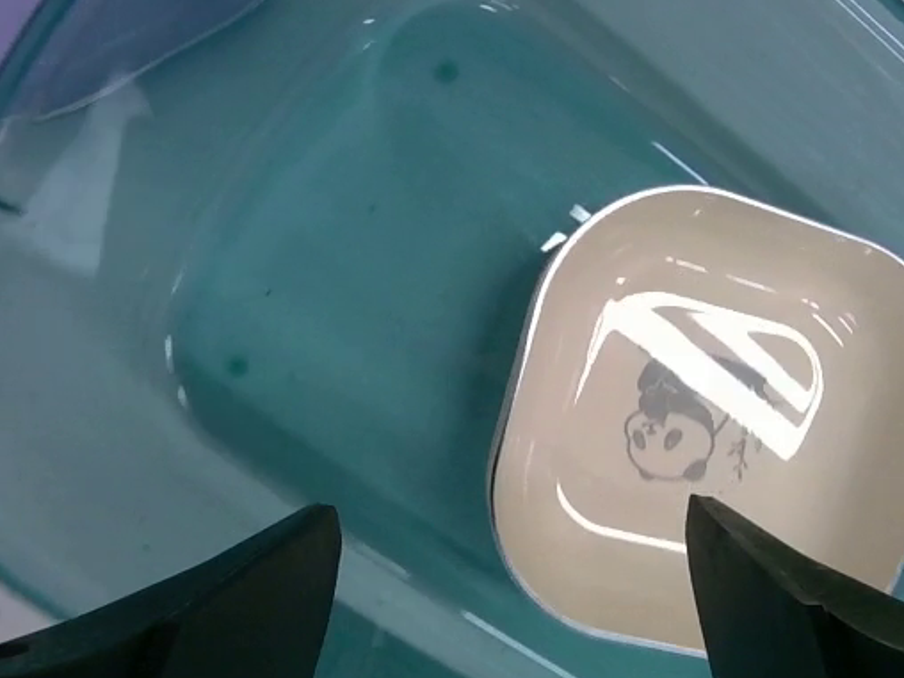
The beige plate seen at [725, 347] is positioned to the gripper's right.
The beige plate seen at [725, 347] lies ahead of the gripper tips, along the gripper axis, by 9 centimetres.
